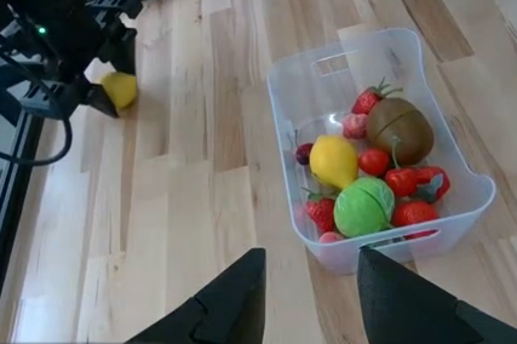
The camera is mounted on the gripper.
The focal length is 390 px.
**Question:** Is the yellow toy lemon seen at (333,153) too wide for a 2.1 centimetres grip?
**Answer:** Yes.

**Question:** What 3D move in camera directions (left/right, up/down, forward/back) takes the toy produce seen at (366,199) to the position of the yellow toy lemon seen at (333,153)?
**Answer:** 2.0 centimetres to the left, 4.1 centimetres up, 4.1 centimetres forward.

